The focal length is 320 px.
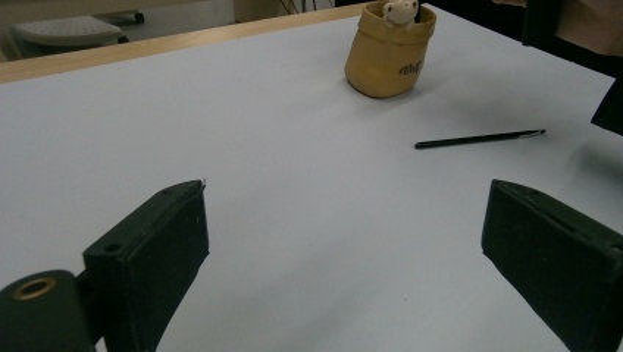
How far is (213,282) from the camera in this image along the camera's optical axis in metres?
0.183

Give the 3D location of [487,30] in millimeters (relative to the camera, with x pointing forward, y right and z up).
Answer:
(531, 293, 245)

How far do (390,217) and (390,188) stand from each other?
0.029 meters

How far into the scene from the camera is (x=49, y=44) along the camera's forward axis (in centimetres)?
148.0

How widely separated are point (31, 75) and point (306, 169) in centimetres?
33.3

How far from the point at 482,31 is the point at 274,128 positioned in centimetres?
44.0

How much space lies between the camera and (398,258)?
0.673ft

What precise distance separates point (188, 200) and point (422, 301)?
0.156m

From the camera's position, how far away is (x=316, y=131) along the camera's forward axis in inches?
11.52

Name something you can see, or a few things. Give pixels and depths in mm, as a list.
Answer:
- thin black stick [479,137]: 300 mm

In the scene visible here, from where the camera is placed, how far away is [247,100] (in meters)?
0.319

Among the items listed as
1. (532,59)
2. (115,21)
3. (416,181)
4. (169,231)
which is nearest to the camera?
(169,231)

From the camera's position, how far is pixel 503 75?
0.411 meters

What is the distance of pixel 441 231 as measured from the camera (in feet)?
0.735

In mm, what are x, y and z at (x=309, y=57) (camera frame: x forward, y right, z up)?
(397, -4, 147)

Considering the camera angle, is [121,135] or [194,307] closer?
[194,307]

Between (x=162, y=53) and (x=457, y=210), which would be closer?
(x=457, y=210)

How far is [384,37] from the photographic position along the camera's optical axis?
0.300m
